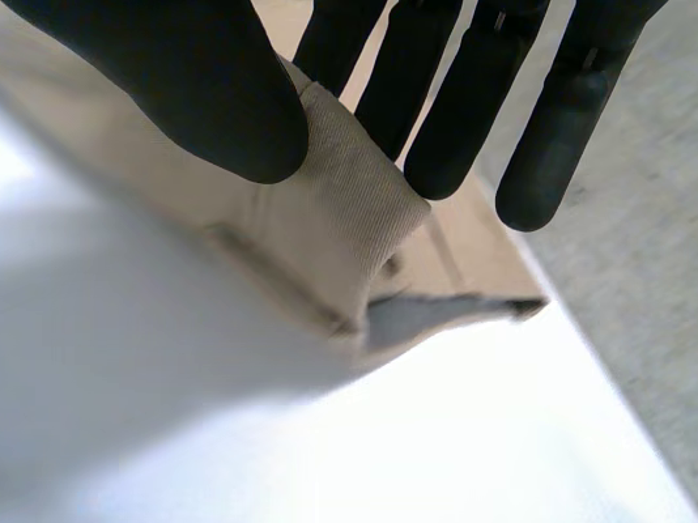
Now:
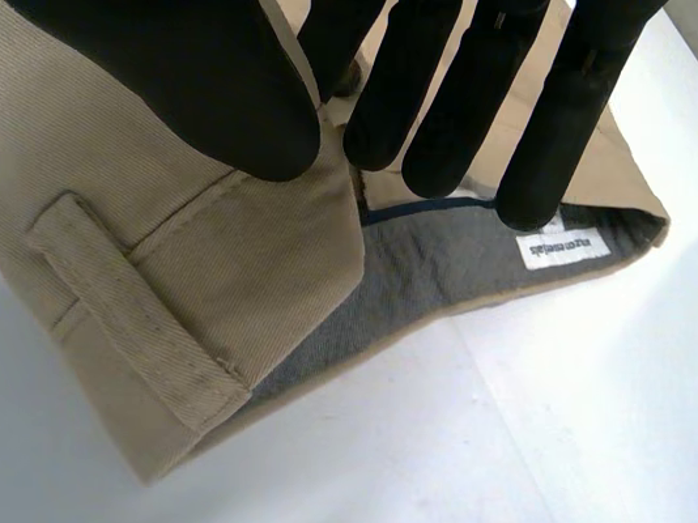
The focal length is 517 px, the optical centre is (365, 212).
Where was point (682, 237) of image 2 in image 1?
[472, 415]
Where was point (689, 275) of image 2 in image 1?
[481, 477]
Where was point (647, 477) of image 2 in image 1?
out of view
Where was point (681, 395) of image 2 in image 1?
out of view
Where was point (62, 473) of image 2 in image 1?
out of view
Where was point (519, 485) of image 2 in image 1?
out of view
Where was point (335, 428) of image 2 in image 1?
out of view
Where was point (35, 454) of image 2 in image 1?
out of view
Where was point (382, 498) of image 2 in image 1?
out of view
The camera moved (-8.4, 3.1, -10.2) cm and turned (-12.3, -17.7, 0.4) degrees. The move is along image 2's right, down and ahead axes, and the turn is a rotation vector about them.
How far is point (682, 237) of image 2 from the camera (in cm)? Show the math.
Match in image 1: (472, 415)
Lens distortion: small
Corrected for the turn = (472, 415) rotated by (12.3, 17.7, -0.4) degrees = (645, 309)
Parallax in y = 309 - 237 = 72 px
Pixels from centre = 309 - 212 = 97 px
Depth = (focal length * move down - pixels from centre * move ahead) / parallax = (517 * 3.1 - 97 * (-10.2)) / 72 = (1602.7 - (-989.4)) / 72 = 2592.1 / 72 = 36.0 cm
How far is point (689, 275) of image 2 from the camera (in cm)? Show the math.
Match in image 1: (481, 477)
Lens distortion: small
Corrected for the turn = (481, 477) rotated by (12.3, 17.7, -0.4) degrees = (650, 370)
Parallax in y = 370 - 275 = 95 px
Pixels from centre = 370 - 212 = 158 px
Depth = (focal length * move down - pixels from centre * move ahead) / parallax = (517 * 3.1 - 158 * (-10.2)) / 95 = (1602.7 - (-1611.6)) / 95 = 3214.3 / 95 = 33.8 cm
